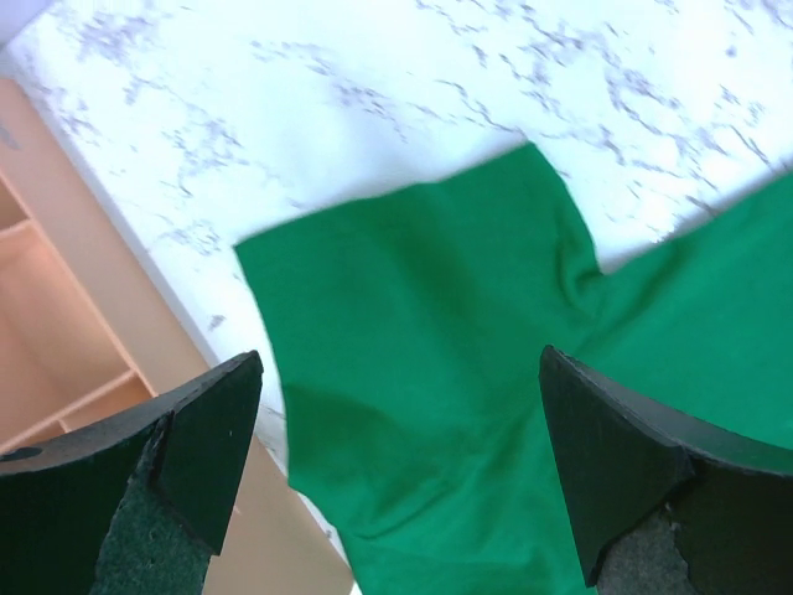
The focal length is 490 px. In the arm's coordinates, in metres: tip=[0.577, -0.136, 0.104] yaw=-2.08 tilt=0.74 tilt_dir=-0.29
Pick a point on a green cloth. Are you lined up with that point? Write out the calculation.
Green cloth: pixel (414, 303)
Where the gripper would land if lowered straight down: (433, 313)
Error right in the picture ≈ -0.008 m
Error up in the picture ≈ 0.005 m
Picture right, in the arm's axes = (cos(yaw), sin(yaw)) = (cos(-2.08), sin(-2.08)) = (-0.487, -0.873)
Picture up, in the arm's axes = (-sin(yaw), cos(yaw)) = (0.873, -0.487)
Move = error right * picture right + error up * picture up = -0.008 * (-0.487, -0.873) + 0.005 * (0.873, -0.487) = (0.008, 0.005) m
New position = tip + move = (0.577, -0.136) + (0.008, 0.005) = (0.585, -0.131) m
Length of the move = sqrt(0.008^2 + 0.005^2) = 0.009 m
Lined up (within 0.02 m)? 0.009 < 0.02, so yes
